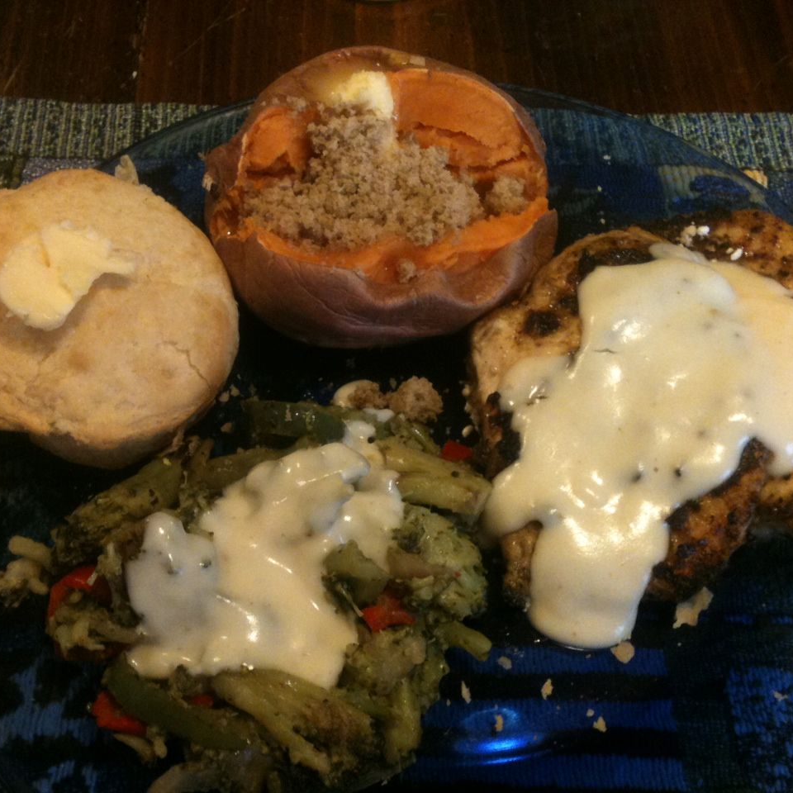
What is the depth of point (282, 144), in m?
0.27
